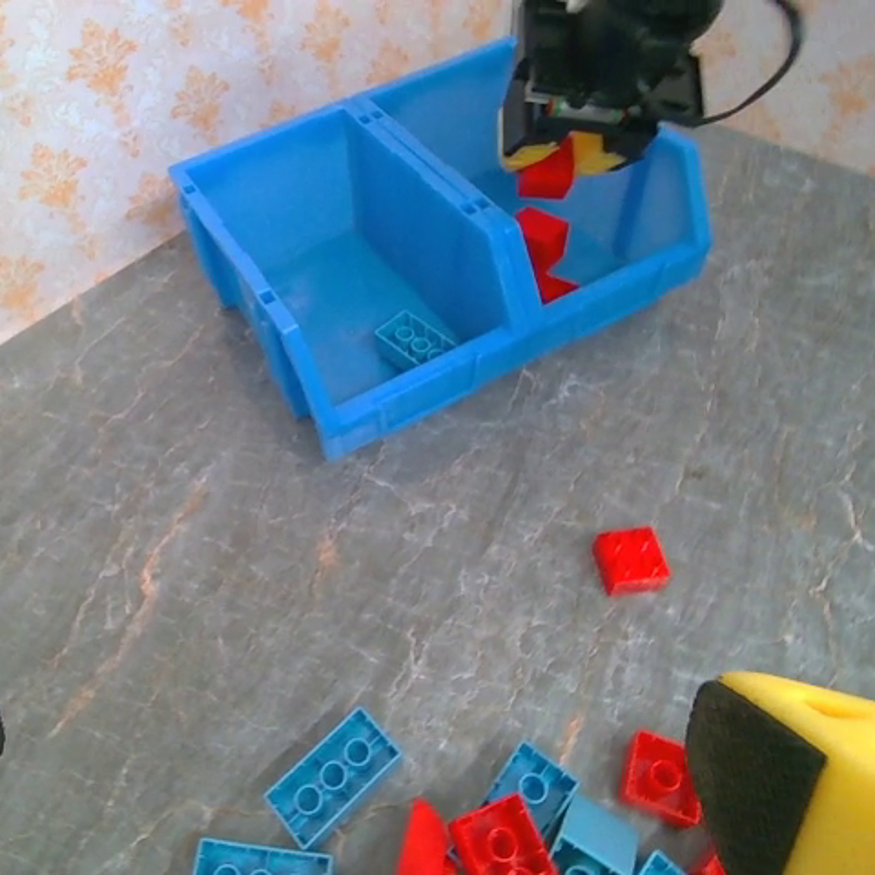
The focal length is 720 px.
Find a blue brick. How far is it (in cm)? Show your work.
Location: (330, 782)
Opposite edges: (286, 824), (384, 731)
Size in pixels = sqrt((384 - 286)**2 + (824 - 731)**2) = 135 px
Real size ~ 6.4 cm
Distance from the camera = focal length * real size / size in pixels = 720 * 6.4 / 135 = 34.1 cm
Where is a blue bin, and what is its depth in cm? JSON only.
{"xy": [363, 214], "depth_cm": 59.4}
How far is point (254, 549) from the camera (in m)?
0.452
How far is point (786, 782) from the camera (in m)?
0.075
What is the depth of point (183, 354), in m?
0.563
